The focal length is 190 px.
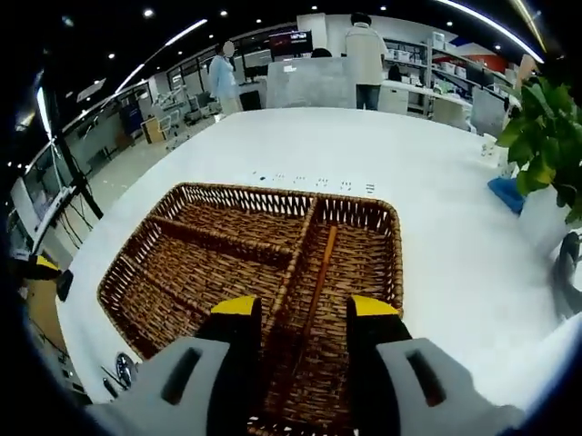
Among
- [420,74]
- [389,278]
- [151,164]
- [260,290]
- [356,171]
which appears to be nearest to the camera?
[389,278]

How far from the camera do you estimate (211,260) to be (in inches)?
8.88

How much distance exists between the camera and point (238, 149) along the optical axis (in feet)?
1.607

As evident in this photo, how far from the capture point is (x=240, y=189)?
0.846 feet

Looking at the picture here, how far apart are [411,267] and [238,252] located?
0.210 metres

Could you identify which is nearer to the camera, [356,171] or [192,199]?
[192,199]

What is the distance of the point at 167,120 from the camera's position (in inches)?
109.39

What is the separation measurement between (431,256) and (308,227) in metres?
0.166

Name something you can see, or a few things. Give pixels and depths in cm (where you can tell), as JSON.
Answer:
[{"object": "spoon bowl", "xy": [121, 368]}, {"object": "tray", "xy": [227, 191], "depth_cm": 26.8}]

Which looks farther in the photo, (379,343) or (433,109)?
(433,109)

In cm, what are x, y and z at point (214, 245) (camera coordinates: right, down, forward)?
(-11.2, 4.3, 22.4)

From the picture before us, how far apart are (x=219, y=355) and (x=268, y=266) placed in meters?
0.160

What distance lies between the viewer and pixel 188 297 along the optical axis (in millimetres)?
185

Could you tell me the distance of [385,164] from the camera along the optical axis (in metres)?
0.365

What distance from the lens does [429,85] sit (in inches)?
107.25

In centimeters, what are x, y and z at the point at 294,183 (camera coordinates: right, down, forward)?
(-1.3, -5.0, 33.9)

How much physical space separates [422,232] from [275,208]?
21.2 cm

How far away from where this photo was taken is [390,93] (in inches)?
71.54
